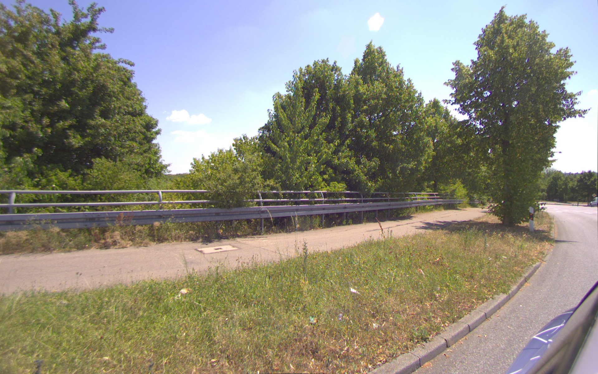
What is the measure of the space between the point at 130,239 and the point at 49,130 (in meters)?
3.88

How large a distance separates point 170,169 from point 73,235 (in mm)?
8129

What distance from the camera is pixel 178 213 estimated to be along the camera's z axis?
7215 millimetres

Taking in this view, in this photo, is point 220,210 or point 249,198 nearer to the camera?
point 220,210

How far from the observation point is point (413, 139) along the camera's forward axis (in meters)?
15.0

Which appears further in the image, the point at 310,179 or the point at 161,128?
the point at 161,128

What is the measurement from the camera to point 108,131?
8422mm

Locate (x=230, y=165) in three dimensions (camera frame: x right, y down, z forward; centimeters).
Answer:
(-182, -49, 879)

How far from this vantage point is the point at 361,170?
1215 cm

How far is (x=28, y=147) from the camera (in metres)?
7.97

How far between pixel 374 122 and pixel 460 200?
52.0 feet

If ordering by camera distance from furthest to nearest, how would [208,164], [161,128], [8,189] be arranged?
[161,128] > [208,164] > [8,189]

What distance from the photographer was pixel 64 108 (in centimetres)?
841

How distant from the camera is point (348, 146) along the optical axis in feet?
45.6

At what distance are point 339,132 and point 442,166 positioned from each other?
43.1 feet

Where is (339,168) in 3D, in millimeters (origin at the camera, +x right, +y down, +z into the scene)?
(1712, -577, 12004)

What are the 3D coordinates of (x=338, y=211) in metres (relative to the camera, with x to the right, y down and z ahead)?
(1.55, 0.94, 11.00)

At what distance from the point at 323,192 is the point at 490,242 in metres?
5.46

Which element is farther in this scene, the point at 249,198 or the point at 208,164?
the point at 208,164

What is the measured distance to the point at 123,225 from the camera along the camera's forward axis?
6.60 meters

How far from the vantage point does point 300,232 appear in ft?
28.4

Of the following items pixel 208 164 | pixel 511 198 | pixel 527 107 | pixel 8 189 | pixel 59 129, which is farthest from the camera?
pixel 511 198

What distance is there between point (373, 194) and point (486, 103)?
6.29m
